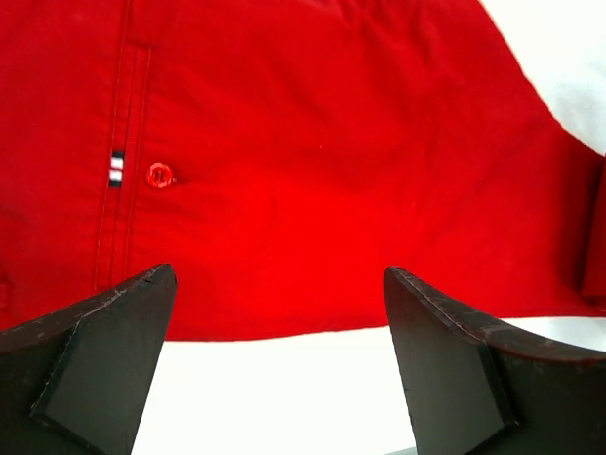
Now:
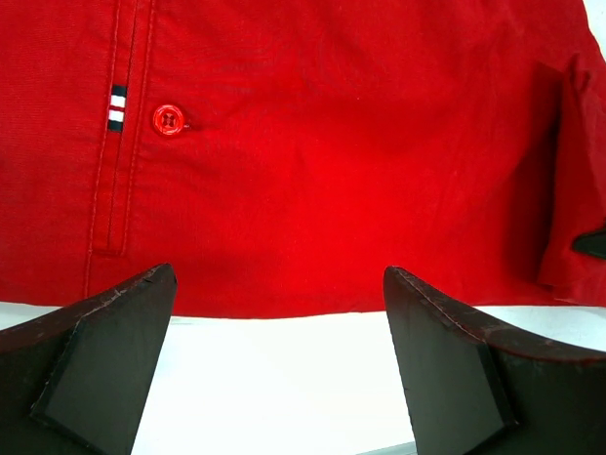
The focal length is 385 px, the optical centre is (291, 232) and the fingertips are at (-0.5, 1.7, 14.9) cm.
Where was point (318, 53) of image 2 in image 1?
[285, 112]
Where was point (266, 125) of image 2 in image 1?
[243, 174]
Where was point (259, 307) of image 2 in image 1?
[249, 329]
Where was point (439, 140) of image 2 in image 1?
[400, 175]
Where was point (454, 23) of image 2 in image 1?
[402, 79]
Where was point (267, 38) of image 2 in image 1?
[241, 104]
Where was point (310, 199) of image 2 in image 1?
[287, 233]
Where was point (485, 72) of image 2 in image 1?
[434, 116]
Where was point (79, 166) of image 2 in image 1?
[85, 218]
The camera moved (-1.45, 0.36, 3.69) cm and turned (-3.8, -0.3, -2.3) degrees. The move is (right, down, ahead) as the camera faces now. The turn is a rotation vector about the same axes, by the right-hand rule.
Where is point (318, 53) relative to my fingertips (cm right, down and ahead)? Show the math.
Same point in image 1: (285, 112)
Lens distortion: small
Corrected for the turn = (285, 112) rotated by (3.8, 0.3, 2.3) degrees = (292, 83)
Shift in y = 83 - 53 = 30 px
Pixels from centre = 83 - 232 = -149 px
Depth = (focal length * move down - pixels from centre * move ahead) / shift = (385 * 0.36 - (-149) * 3.69) / 30 = (138.6 - (-549.81)) / 30 = 688.41 / 30 = 22.9 cm
Right of the camera = (x - centre x) * depth / focal length = (318 - 291) * 22.9 / 385 = 1.6 cm
Down from the camera = (y - centre y) * depth / focal length = (53 - 232) * 22.9 / 385 = -10.6 cm
Offset = (right, down, depth) - fingertips = (1.6, -10.6, 22.9) - (-0.5, 1.7, 14.9) = (2.1, -12.3, 8.0) cm
Between the fingers? no
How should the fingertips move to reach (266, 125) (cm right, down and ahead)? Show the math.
Same point in image 1: (243, 174)
Lens distortion: small
Corrected for the turn = (243, 174) rotated by (3.8, 0.3, 2.3) degrees = (247, 146)
Shift in y = 146 - 125 = 21 px
Pixels from centre = 146 - 232 = -86 px
Depth = (focal length * move down - pixels from centre * move ahead) / shift = (385 * 0.36 - (-86) * 3.69) / 21 = (138.6 - (-317.34)) / 21 = 455.94 / 21 = 21.7 cm
Right of the camera = (x - centre x) * depth / focal length = (266 - 291) * 21.7 / 385 = -1.4 cm
Down from the camera = (y - centre y) * depth / focal length = (125 - 232) * 21.7 / 385 = -6.0 cm
Offset = (right, down, depth) - fingertips = (-1.4, -6.0, 21.7) - (-0.5, 1.7, 14.9) = (-0.9, -7.7, 6.8) cm
Between the fingers? no
